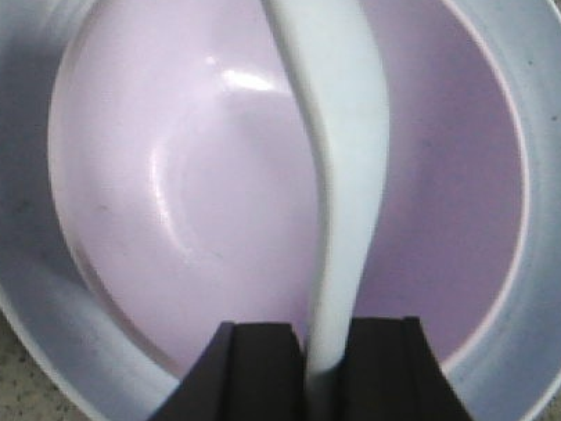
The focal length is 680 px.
Depth comparison between the point at (417, 107) and the pale spoon @ (327, 128): which is farther? Reply in plain English.
Between the point at (417, 107) and the pale spoon @ (327, 128), the more distant from the lens is the point at (417, 107).
How do the light blue plate @ (556, 169) and the point at (366, 276) compare, which is closer to the camera? Reply in plain English.
Depth-wise, of the light blue plate @ (556, 169) and the point at (366, 276), the nearer is the point at (366, 276).
What's the 3D distance the pale spoon @ (327, 128) to the point at (215, 86)? Measure in cm. Reply in plain English.
The real-world distance between the pale spoon @ (327, 128) and the point at (215, 86) is approximately 15 cm.
Would you say the lavender bowl @ (197, 169) lies more than 10 cm from where the camera is?
yep
The light blue plate @ (556, 169) and the lavender bowl @ (197, 169): distance? Measure in cm. Reply in plain English.
distance from the light blue plate @ (556, 169) to the lavender bowl @ (197, 169) is roughly 14 cm
